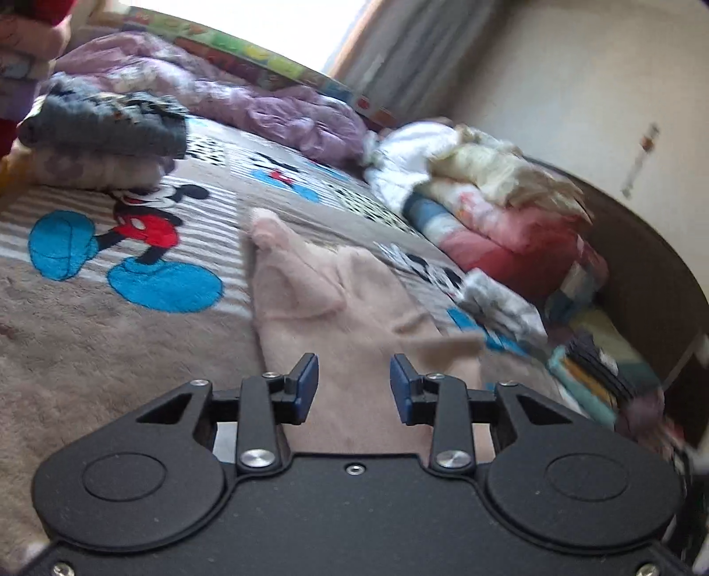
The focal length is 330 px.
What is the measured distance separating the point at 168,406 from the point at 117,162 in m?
0.417

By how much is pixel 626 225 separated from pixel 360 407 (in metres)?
1.365

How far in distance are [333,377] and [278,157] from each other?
980mm

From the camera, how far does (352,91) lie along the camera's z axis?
1714 millimetres

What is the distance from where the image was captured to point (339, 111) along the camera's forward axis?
153.7 centimetres

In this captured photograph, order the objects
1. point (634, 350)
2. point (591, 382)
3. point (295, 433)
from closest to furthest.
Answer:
1. point (295, 433)
2. point (591, 382)
3. point (634, 350)

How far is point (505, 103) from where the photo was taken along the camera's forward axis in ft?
5.361

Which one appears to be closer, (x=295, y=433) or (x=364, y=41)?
(x=295, y=433)

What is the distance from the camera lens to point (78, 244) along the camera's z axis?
0.771 ft

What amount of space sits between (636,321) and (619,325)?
73 millimetres

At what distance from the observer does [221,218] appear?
445 millimetres

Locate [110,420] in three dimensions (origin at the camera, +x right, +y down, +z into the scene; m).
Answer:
(-0.144, 0.079, 0.142)

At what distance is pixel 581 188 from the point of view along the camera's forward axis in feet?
3.918

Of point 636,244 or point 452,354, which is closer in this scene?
point 452,354

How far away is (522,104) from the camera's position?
1.535 m

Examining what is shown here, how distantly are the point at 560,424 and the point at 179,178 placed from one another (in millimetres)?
599

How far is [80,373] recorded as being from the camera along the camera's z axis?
0.151 metres

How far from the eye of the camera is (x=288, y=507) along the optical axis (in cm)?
4.8

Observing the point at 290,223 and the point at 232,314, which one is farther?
the point at 290,223

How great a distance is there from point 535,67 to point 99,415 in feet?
7.488

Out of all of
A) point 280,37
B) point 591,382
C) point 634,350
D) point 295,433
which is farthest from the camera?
point 280,37

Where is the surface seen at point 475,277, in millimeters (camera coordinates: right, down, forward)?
(261, -18, 695)

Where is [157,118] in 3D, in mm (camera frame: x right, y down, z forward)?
(-269, -228, 347)
